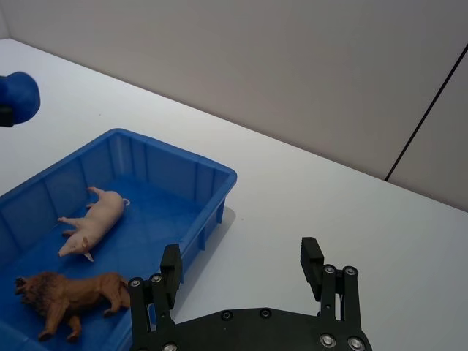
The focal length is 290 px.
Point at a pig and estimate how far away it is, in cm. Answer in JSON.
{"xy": [103, 215], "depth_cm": 31.5}
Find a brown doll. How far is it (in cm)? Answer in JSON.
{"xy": [57, 297], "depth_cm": 24.1}
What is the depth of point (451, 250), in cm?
38.1
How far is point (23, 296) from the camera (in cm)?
24.1
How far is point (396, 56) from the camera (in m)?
0.394
